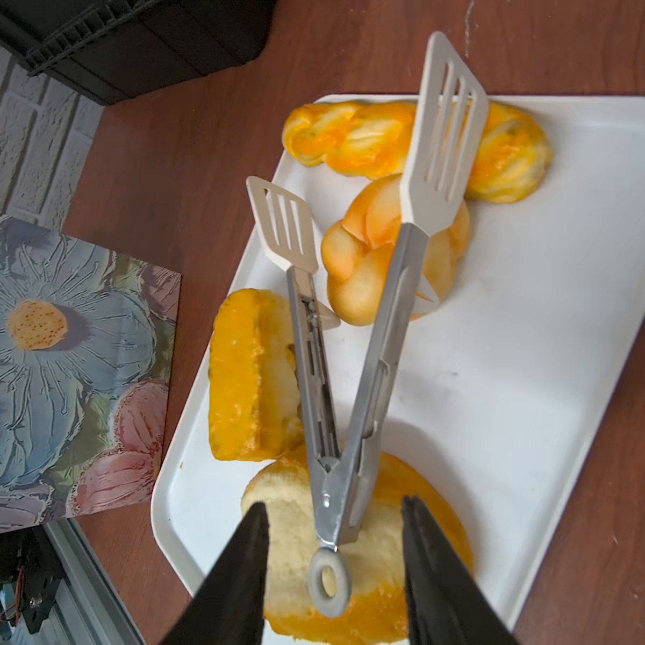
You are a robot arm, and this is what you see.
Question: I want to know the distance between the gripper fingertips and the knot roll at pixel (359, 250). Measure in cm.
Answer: 15.0 cm

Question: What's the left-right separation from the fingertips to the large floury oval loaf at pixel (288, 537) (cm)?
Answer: 2.7 cm left

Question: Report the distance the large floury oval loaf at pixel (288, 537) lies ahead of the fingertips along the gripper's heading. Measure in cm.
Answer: 5.5 cm

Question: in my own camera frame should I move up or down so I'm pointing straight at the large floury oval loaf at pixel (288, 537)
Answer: down

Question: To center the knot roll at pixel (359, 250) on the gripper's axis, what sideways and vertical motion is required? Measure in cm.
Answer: 1.0 cm right, then 2.4 cm up

